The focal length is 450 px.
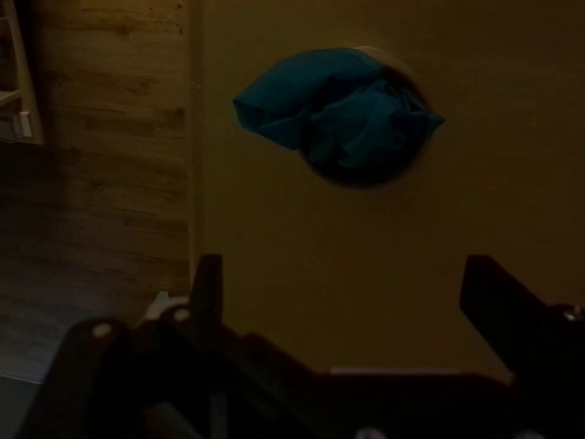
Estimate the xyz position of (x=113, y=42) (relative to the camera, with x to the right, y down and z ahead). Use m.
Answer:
(-0.502, -0.494, 1.217)

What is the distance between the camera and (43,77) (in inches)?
50.76

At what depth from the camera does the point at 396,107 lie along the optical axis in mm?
313

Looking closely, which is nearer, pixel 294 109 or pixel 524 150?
pixel 294 109

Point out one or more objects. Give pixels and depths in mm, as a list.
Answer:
- cloth (345, 110): 315 mm

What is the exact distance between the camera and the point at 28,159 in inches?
56.89

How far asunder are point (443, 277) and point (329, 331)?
17.5 cm

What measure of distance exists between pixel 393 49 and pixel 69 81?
1.17 m

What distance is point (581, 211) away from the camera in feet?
1.64

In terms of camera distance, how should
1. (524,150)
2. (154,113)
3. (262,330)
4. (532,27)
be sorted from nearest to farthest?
(532,27) → (524,150) → (262,330) → (154,113)

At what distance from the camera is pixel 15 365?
204.6 cm

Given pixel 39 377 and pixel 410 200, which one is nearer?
pixel 410 200

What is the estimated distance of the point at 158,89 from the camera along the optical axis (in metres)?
1.27

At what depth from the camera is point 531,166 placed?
1.579 feet

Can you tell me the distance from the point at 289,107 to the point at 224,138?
0.18 metres

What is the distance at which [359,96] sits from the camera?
0.31 metres

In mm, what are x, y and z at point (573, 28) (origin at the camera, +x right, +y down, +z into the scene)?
(245, -167, 413)

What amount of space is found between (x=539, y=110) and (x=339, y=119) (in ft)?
0.80
